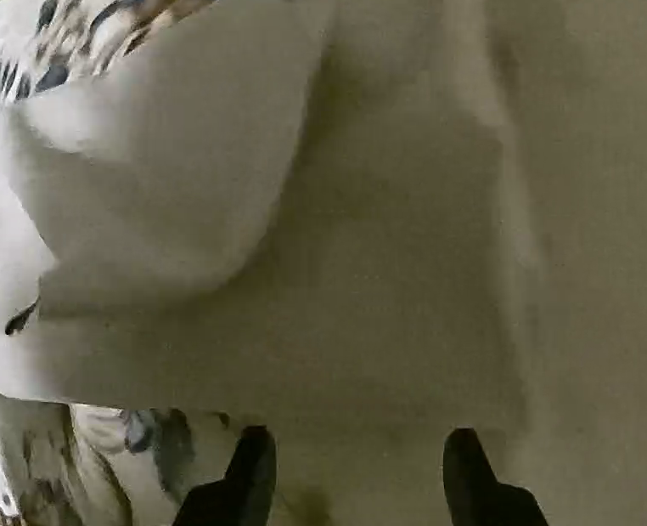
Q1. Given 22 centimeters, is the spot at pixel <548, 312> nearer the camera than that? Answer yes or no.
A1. Yes

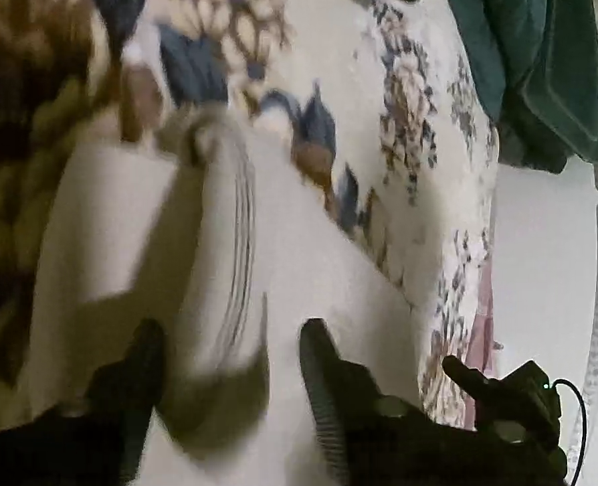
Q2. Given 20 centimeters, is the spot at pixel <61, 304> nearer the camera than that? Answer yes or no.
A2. Yes

